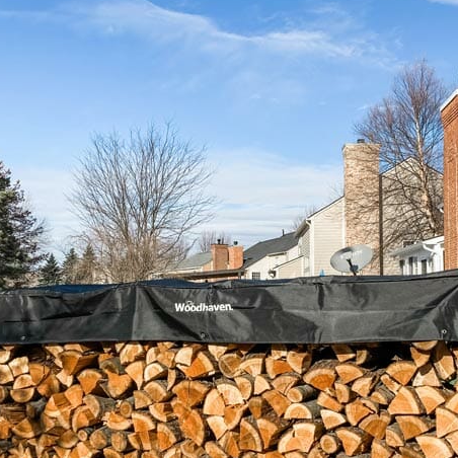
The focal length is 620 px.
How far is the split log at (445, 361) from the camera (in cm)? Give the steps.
Endpoints: (440, 342), (448, 380)
Real size ≈ 25.0 cm
Size in pixels = √((448 − 440)² + (380 − 342)²) = 39 px
Depth = focal length × real size ÷ size in pixels = 620 × 25.0 ÷ 39 = 397.4 cm
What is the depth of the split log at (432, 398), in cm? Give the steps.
Endpoints: (416, 394), (450, 394)
Real size ≈ 21.4 cm
Size in pixels = 450 − 416 = 34 px
Depth = focal length × real size ÷ size in pixels = 620 × 21.4 ÷ 34 = 390.2 cm
